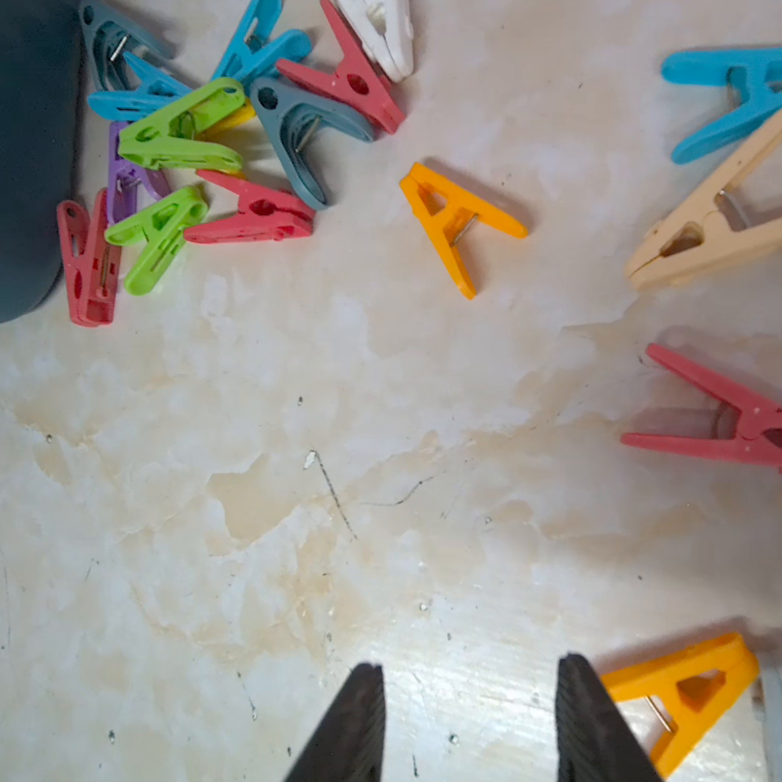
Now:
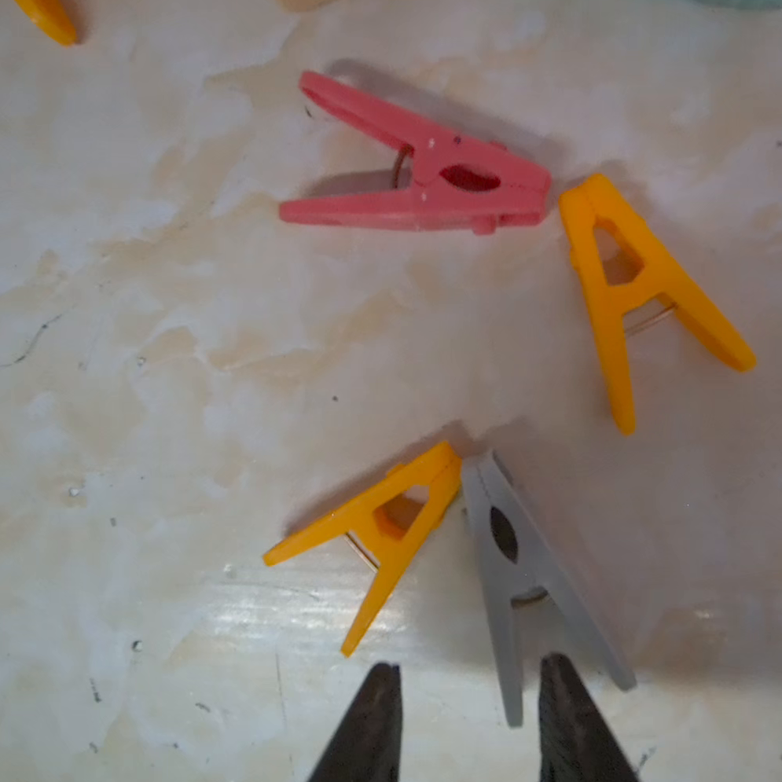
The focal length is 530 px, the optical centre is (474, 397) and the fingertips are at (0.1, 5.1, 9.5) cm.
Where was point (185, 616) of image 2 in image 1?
[494, 725]
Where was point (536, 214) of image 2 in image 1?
out of view
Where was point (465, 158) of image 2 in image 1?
out of view
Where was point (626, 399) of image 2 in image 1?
out of view
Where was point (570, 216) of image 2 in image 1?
out of view
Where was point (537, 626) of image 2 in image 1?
out of view
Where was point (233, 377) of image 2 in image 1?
[558, 545]
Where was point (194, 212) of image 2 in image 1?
[543, 419]
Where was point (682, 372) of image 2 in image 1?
out of view
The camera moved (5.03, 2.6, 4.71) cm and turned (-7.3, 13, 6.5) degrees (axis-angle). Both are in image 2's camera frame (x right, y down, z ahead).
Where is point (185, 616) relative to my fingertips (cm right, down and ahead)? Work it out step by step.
Same point in image 1: (494, 725)
Lens distortion: small
Without the rotation = (494, 725) rotated by (7.3, -13, -6.5) degrees = (407, 643)
Parallax in x = 407 − 185 = 222 px
Pixels from centre = 407 − 474 = -67 px
Depth = (focal length × move right − pixels from centre × move ahead) / parallax = (530 × 5.03 − (-67) × 4.71) / 222 = (2665.9 − (-315.57)) / 222 = 2981.47 / 222 = 13.4 cm
Right of the camera ≈ -7.3 cm
Down from the camera ≈ 5.2 cm
Offset = (right, down, depth) − fingertips = (-7.3, 5.2, 13.4) − (0.1, 5.1, 9.5) = (-7.4, 0.1, 3.9) cm
If I closed now, would that point be between the fingertips? no
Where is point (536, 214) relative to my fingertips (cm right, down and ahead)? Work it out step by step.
Same point in image 1: out of view, so can't triangulate
Depth by eye ≈ 11.1 cm
Right of the camera ≈ 1.3 cm
Down from the camera ≈ -3.6 cm
Offset = (right, down, depth) − fingertips = (1.3, -3.6, 11.1) − (0.1, 5.1, 9.5) = (1.2, -8.7, 1.6) cm
If I closed now, would that point be between the fingertips? no
